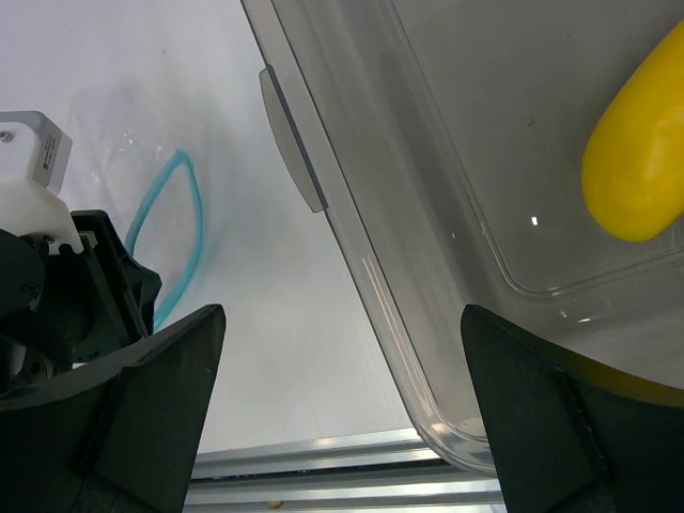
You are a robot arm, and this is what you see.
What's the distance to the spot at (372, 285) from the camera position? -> Roughly 22.9 centimetres
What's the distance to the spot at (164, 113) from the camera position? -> Roughly 39.4 centimetres
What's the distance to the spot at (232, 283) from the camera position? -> Roughly 38.4 centimetres
